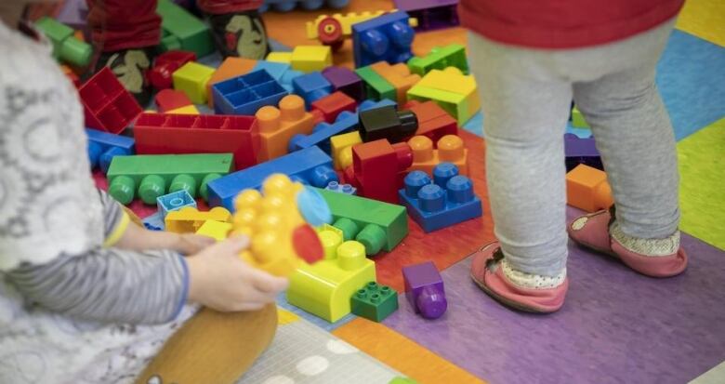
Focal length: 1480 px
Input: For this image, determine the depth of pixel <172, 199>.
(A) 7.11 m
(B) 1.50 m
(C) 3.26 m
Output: B
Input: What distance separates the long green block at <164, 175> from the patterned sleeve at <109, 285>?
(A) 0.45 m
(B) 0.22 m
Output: A
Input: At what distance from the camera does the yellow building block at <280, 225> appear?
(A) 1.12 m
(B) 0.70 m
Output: A
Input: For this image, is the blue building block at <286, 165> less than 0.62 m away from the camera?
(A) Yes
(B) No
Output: B
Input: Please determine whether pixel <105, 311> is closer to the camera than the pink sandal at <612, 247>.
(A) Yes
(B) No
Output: A
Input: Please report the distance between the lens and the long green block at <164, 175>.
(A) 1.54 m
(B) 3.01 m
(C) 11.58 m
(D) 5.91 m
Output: A
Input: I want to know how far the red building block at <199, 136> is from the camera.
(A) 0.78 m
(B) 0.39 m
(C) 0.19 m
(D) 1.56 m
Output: D
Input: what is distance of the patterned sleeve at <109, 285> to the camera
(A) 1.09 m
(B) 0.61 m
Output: A
